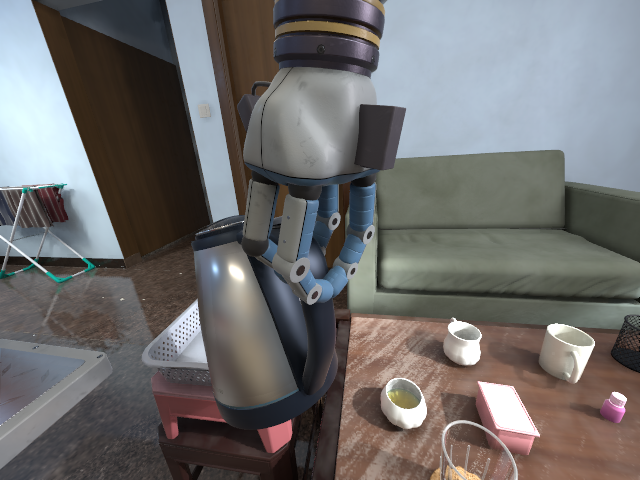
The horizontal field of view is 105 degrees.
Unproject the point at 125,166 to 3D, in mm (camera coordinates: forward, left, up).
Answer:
(2453, 1940, 733)

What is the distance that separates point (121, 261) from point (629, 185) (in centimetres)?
393.5

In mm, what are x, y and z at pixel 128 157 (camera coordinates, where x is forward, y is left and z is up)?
(2483, 1934, 833)

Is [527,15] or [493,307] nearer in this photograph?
[493,307]

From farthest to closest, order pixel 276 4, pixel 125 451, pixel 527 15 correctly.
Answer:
1. pixel 527 15
2. pixel 125 451
3. pixel 276 4

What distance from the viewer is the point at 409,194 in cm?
146.7

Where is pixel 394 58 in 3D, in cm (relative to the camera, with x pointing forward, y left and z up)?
(146.3, -44.3, 108.0)

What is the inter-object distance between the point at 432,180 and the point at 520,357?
1.071 metres

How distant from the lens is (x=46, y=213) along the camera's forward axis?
6.915ft

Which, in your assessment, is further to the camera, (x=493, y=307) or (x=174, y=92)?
(x=174, y=92)

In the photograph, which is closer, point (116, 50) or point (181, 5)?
point (181, 5)

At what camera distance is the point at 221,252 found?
0.257 metres

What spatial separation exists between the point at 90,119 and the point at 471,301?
310.4 cm

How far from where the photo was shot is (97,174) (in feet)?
7.076

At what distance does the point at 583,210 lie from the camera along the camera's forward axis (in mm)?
1229

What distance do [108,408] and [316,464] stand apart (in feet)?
3.706

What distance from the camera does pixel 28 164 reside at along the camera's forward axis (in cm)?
222.4

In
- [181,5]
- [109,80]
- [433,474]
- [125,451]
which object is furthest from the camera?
[109,80]

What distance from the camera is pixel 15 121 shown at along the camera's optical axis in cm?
209.4

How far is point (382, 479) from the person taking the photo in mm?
394

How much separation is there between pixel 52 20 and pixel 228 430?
3.040 metres

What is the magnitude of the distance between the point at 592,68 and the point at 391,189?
1.209 m

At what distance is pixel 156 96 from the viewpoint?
280.6cm
